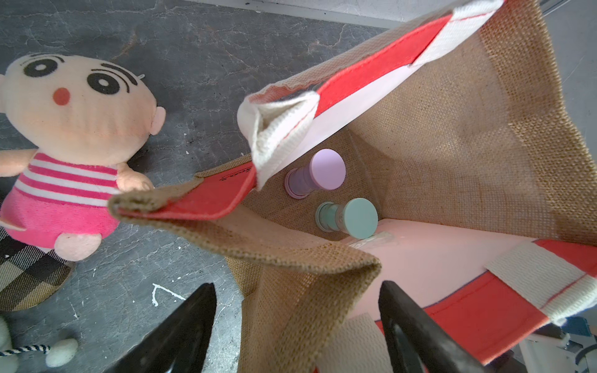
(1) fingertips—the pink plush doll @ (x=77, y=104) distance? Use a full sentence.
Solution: Measured from the fingertips, the pink plush doll @ (x=77, y=104) is 238 millimetres away.
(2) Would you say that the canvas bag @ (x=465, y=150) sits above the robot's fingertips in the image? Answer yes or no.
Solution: Yes.
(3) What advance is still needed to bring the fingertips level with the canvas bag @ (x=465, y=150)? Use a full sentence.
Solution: Looking down the gripper's axis, the fingertips are behind the canvas bag @ (x=465, y=150) by 123 millimetres.
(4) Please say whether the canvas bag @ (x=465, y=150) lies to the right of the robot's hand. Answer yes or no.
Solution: Yes
